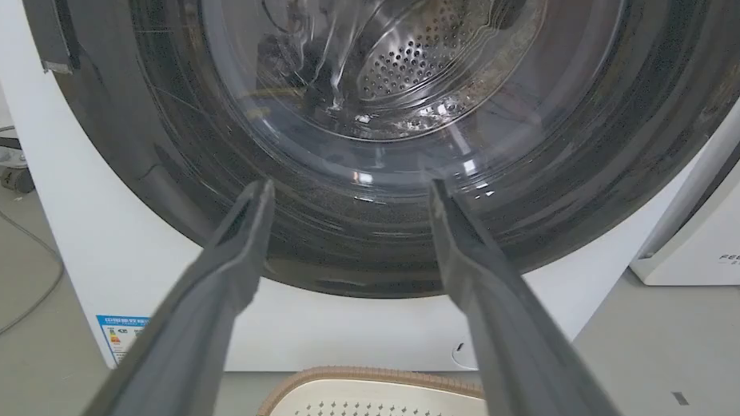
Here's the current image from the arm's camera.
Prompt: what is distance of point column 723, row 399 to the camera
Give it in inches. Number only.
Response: 24.4

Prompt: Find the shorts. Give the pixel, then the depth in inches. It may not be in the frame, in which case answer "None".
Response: None

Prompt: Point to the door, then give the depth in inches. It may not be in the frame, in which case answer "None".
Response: column 403, row 50, 12.8 inches

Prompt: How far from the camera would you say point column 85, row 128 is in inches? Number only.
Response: 10.2

